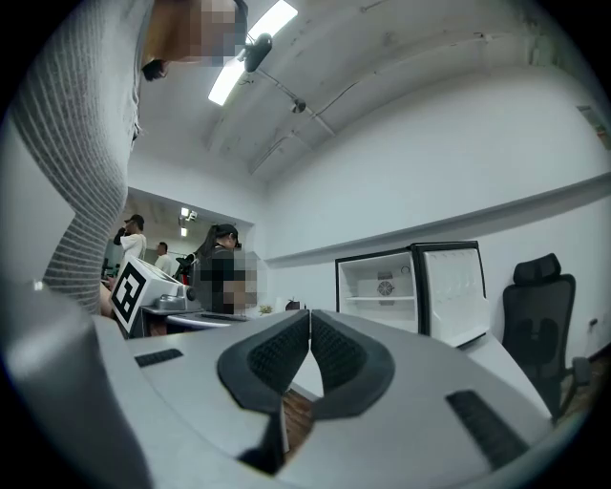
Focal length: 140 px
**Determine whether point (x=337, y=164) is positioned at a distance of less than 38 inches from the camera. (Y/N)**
N

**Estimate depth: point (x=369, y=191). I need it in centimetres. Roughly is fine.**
131 centimetres

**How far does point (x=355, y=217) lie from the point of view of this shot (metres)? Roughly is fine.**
1.38 metres

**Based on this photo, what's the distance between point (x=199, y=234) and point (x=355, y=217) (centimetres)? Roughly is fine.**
528 centimetres

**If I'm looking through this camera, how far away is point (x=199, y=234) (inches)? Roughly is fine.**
174 inches

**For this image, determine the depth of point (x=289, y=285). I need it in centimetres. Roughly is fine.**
207 centimetres

